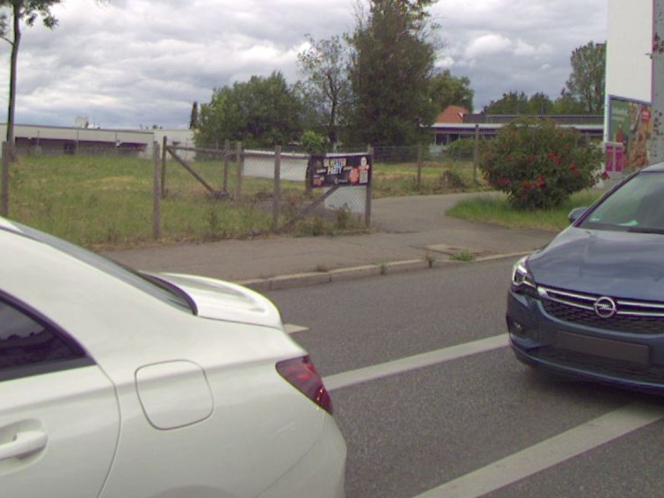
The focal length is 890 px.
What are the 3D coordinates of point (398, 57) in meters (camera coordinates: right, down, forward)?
(4.34, -12.14, 59.33)

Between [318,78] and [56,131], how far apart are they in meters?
18.6

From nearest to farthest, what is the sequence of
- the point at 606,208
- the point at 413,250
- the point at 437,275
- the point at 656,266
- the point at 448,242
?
the point at 656,266 < the point at 606,208 < the point at 437,275 < the point at 413,250 < the point at 448,242

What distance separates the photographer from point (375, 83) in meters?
59.3

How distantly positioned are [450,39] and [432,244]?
4795cm

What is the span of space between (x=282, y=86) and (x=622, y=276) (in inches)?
2035

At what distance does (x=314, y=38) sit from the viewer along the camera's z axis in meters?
59.1

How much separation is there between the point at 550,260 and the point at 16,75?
95.6 feet

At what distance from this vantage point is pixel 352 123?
6007 cm

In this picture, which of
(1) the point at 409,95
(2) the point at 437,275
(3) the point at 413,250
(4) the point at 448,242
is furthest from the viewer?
(1) the point at 409,95

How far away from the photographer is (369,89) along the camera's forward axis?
60.2 meters

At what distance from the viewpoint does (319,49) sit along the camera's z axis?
195 ft

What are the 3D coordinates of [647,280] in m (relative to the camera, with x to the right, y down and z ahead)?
(1.77, 0.15, 5.51)

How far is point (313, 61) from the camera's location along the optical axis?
62007 mm

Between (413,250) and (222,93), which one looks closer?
(413,250)

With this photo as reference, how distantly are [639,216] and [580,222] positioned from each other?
1.28 ft

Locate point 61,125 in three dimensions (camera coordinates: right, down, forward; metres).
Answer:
(-18.68, -8.12, 59.52)

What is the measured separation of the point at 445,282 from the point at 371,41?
5040 centimetres

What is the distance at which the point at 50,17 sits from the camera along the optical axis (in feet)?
101

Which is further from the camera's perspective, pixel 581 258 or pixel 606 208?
pixel 606 208

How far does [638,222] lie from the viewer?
250 inches

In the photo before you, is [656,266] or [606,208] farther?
[606,208]

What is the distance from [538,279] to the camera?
6.08 m
